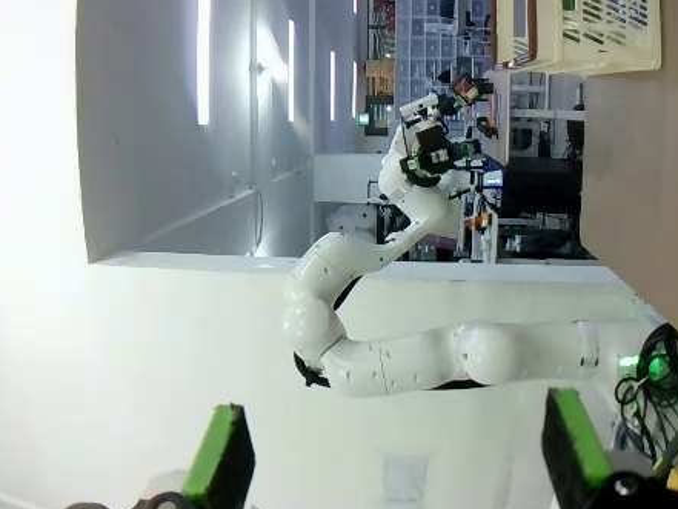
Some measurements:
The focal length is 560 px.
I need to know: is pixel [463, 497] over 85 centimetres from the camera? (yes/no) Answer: Yes
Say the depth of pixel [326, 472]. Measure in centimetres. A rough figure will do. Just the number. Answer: 167
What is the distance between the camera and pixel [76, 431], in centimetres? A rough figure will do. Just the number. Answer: 188
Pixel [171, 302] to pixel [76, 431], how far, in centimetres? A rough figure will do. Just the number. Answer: 73
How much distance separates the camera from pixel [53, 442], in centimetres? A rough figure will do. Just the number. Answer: 192
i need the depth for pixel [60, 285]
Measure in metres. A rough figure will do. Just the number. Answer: 1.80
